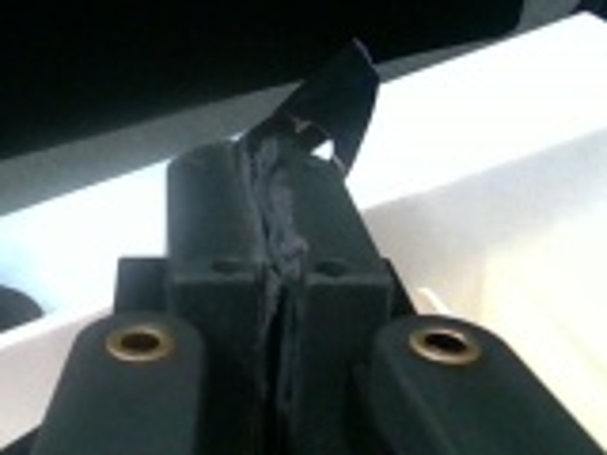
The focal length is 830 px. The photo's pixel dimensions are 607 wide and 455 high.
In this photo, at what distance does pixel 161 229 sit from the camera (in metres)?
0.369

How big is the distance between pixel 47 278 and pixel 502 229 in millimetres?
197

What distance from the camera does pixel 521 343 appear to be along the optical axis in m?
0.252

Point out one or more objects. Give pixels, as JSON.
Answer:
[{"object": "thin dark strip", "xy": [324, 111]}]

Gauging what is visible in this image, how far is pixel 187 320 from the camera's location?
3.16 inches

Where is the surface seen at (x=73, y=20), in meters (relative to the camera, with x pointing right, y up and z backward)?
(-0.338, 0.306, -1.169)

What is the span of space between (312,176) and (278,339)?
2.9 cm

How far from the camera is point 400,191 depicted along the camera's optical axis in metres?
0.233

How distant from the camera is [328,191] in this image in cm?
10.1

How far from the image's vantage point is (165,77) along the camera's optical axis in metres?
1.304

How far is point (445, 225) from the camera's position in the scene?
242 mm

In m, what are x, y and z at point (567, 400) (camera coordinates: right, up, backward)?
(0.069, -0.046, -0.239)

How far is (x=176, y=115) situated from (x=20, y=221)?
3.532ft

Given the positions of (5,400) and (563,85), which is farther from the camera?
(563,85)

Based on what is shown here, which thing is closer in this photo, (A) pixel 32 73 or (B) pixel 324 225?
(B) pixel 324 225

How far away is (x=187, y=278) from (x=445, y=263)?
0.582ft

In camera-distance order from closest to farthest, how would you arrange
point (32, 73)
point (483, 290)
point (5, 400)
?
point (5, 400) → point (483, 290) → point (32, 73)

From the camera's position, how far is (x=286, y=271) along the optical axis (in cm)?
8.4
